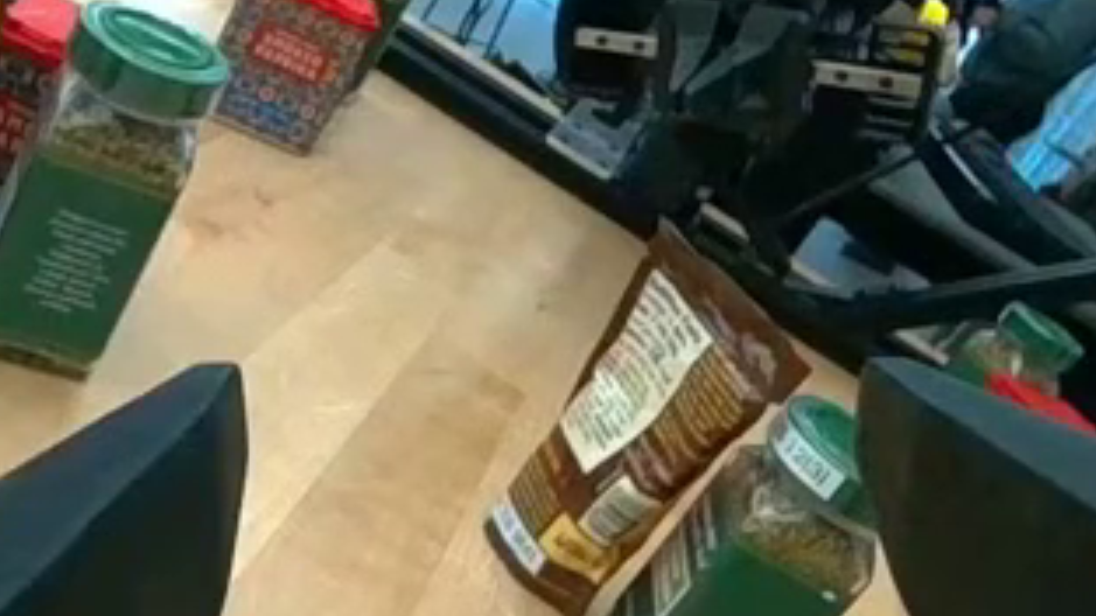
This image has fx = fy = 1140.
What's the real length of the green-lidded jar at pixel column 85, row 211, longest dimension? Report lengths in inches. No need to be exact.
4 in.
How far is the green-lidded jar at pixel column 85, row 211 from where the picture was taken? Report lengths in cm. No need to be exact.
32 cm.
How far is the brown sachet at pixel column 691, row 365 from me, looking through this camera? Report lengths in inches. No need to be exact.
13 in.
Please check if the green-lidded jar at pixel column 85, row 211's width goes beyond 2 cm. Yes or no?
Yes.
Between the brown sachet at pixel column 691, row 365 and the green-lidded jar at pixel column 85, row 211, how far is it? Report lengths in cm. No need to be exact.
18 cm.
